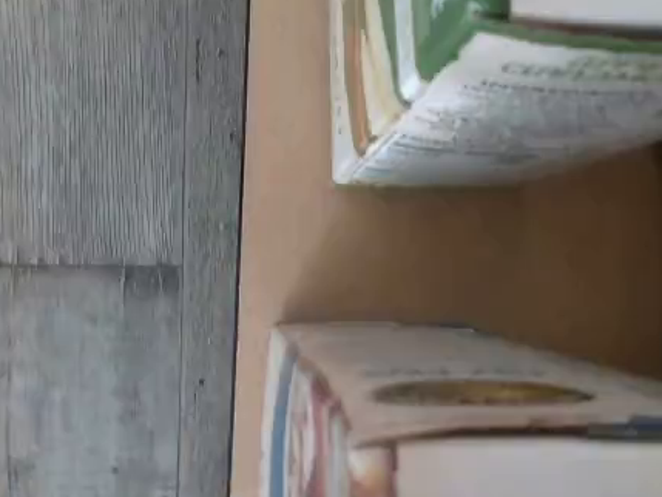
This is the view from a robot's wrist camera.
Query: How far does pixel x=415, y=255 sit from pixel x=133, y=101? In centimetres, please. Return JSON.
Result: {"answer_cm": 14.7}
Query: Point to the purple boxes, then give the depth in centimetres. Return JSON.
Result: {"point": null, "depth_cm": null}
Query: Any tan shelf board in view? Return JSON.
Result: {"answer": true}
